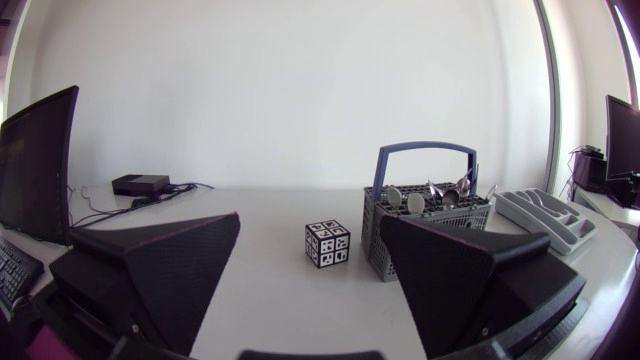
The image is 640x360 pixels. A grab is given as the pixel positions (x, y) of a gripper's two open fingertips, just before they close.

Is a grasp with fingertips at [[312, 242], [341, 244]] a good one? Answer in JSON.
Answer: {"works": false, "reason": "too_narrow"}

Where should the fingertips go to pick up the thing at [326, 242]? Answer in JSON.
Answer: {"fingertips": [[302, 242], [351, 244]]}

